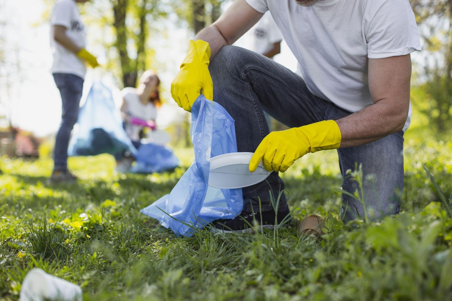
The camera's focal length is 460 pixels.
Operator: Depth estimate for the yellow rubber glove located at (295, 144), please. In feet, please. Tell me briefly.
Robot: The depth is 4.3 feet.
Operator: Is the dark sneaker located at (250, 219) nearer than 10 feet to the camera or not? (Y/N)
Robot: Y.
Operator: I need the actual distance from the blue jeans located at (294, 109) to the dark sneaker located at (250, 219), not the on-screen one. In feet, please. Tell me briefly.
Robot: It's about 1.4 feet.
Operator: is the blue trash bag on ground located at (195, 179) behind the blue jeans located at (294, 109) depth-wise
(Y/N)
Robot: N.
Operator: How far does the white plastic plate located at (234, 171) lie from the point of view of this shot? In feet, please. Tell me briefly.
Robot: 4.5 feet from the camera.
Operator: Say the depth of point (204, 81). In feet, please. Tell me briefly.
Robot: Somewhere near 4.8 feet.
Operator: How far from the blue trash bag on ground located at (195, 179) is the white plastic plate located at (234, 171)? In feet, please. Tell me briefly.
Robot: 0.4 feet
